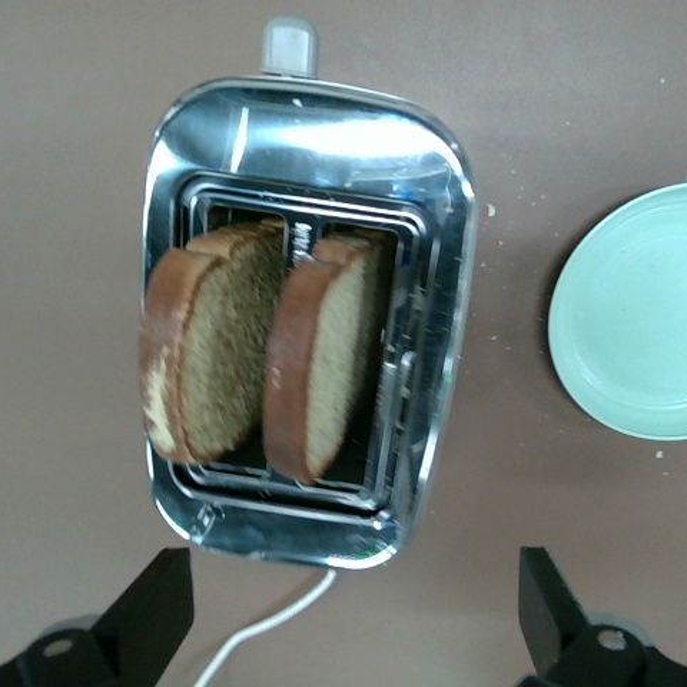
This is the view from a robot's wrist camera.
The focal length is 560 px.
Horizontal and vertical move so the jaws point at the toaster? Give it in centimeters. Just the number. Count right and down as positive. -3.6, -14.3
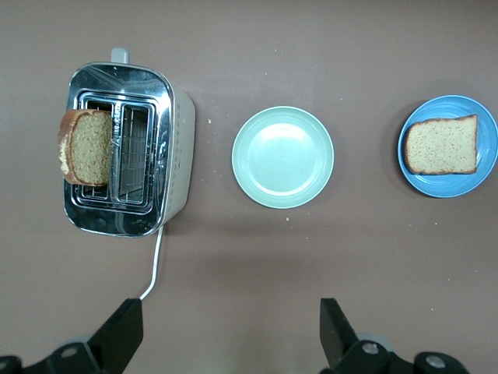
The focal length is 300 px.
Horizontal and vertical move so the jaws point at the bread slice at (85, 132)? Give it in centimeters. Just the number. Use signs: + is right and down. -21.1, -11.9
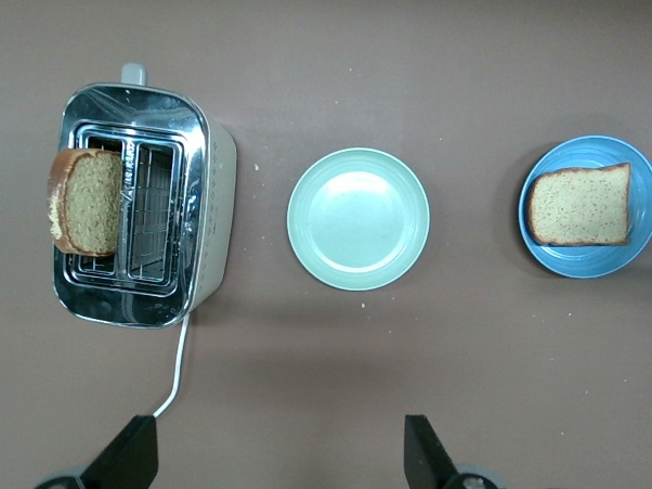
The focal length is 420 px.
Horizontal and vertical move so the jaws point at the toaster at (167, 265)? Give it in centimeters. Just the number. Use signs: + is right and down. -13.8, -3.8
